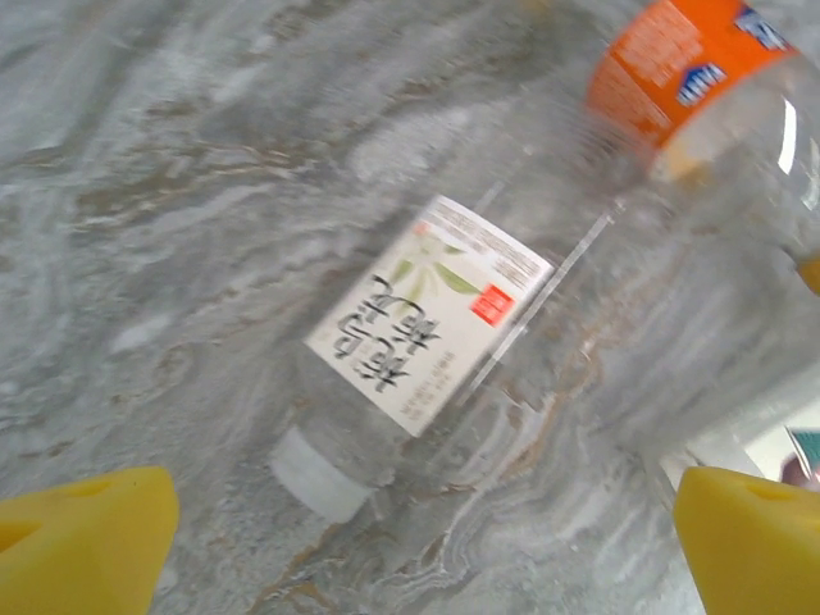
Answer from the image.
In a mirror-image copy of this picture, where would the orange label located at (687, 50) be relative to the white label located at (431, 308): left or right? left
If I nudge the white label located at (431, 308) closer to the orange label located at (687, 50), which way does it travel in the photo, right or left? right
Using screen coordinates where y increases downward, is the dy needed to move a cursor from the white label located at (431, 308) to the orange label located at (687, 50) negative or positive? negative
